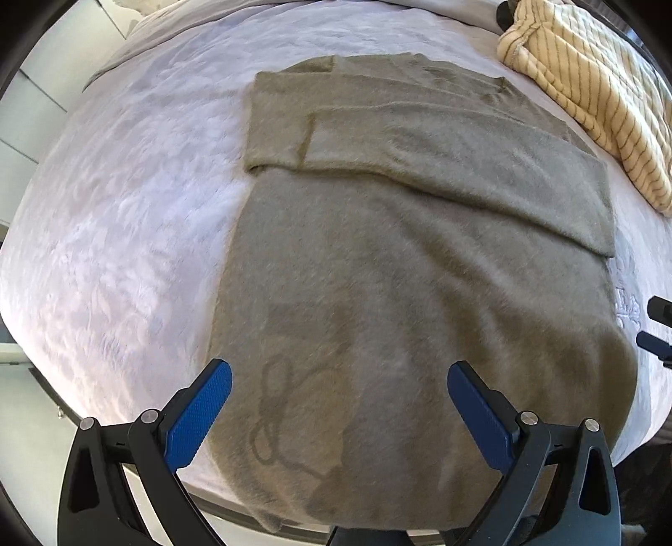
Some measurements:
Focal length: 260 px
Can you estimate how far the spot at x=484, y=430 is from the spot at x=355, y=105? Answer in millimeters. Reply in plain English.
The distance separating the spot at x=355, y=105 and the spot at x=484, y=430 is roughly 275 mm.
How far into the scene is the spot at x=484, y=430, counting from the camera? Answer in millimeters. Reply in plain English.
In camera coordinates, the spot at x=484, y=430 has a depth of 62 mm.
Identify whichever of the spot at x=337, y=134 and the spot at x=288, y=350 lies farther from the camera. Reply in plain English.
Of the spot at x=337, y=134 and the spot at x=288, y=350, the more remote from the camera is the spot at x=337, y=134.
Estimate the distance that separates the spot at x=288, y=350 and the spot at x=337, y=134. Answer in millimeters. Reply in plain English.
distance from the spot at x=288, y=350 to the spot at x=337, y=134 is roughly 186 mm
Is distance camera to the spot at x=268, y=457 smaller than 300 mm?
yep
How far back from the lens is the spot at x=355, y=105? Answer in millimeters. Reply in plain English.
The distance between the lens and the spot at x=355, y=105 is 223 mm.
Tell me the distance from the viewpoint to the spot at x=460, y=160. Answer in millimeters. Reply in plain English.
Relative to the camera, the spot at x=460, y=160 sits at a depth of 190 mm.
